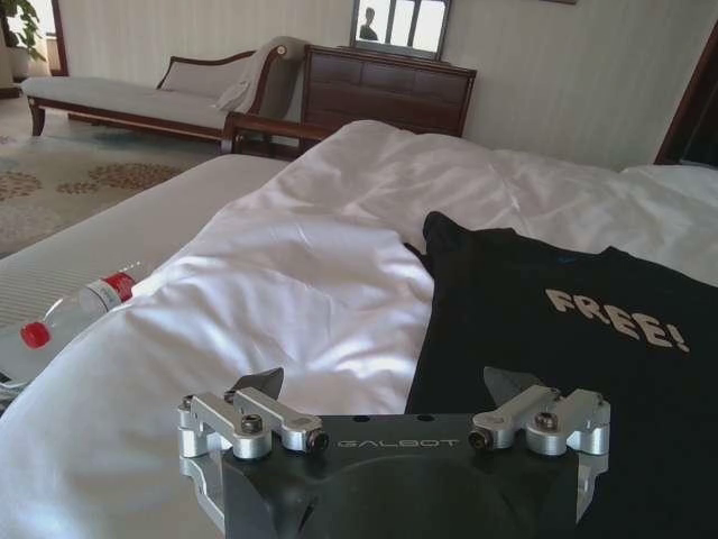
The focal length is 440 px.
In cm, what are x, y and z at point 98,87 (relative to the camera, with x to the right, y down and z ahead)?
(-189.4, -136.4, 315.7)

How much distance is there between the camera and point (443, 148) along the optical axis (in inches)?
54.79

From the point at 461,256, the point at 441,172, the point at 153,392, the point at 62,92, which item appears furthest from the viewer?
the point at 62,92

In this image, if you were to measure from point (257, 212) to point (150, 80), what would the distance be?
376.2 centimetres

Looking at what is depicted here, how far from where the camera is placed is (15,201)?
2.122 m

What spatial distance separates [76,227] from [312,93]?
8.008ft

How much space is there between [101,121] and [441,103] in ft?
9.033

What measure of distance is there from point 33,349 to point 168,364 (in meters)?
0.379

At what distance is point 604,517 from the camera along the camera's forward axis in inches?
11.59

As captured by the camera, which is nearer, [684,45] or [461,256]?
[461,256]

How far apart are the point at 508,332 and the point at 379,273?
0.162 metres

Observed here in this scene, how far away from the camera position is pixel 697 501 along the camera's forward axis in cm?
31.0

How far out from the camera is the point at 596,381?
416mm

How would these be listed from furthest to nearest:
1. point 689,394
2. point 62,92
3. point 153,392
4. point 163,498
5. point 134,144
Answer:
1. point 134,144
2. point 62,92
3. point 689,394
4. point 153,392
5. point 163,498

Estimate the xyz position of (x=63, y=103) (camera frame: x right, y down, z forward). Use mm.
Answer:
(-2062, -1195, 3035)

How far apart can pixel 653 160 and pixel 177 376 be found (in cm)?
406.2

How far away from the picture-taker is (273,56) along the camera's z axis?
2.763 metres

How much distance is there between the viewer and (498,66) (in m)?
3.287

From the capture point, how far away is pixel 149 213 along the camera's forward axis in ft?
3.461

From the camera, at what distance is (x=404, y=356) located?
40.3 cm

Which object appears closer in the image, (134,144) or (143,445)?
(143,445)

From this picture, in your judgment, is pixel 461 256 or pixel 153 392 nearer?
pixel 153 392

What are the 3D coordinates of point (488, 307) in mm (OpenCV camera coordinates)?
(140, 34, 486)
